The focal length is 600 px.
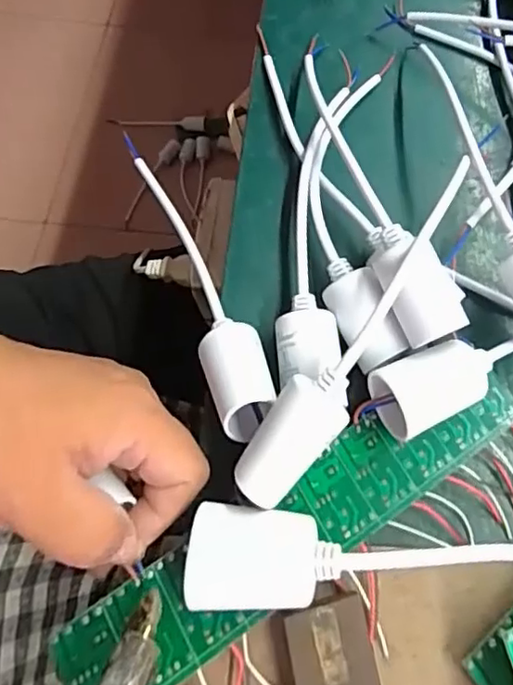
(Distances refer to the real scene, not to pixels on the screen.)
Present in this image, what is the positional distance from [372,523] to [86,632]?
0.369ft

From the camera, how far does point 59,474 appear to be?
0.745 feet

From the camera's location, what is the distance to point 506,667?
245 mm

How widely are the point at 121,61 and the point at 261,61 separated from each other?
1.200 metres

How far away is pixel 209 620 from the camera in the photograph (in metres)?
0.253

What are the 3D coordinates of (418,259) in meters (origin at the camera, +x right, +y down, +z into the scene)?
(0.069, -0.036, 0.243)

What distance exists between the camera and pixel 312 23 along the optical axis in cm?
34.1

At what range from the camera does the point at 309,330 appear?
267 millimetres

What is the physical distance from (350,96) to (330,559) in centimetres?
23.4

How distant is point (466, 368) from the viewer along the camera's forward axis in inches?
10.12

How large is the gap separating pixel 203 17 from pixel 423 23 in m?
1.202

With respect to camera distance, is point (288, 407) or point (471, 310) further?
point (471, 310)

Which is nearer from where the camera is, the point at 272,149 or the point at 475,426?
the point at 475,426

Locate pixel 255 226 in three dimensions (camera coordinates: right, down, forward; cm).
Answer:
(0.1, -6.2, 30.8)

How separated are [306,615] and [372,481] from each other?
0.054 meters

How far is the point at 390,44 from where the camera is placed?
33.6 centimetres

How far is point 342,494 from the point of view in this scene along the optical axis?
0.264 meters

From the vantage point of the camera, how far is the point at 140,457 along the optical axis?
0.799ft

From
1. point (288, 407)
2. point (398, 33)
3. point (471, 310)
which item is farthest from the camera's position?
point (398, 33)

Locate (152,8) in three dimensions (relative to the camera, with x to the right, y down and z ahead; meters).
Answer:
(-0.254, -0.817, 1.352)

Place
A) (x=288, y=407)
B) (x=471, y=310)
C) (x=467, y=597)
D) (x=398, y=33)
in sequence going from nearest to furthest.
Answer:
1. (x=288, y=407)
2. (x=467, y=597)
3. (x=471, y=310)
4. (x=398, y=33)

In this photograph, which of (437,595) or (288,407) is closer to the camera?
(288,407)

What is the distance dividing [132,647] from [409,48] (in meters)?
0.324
